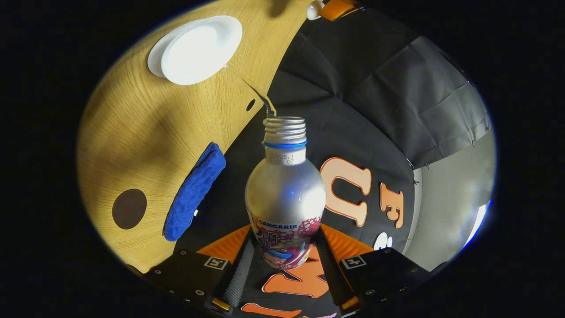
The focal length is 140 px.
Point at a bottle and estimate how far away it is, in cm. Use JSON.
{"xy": [286, 194], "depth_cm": 8.3}
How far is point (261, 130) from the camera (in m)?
0.503
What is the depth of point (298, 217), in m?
0.085
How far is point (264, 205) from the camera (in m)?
0.086
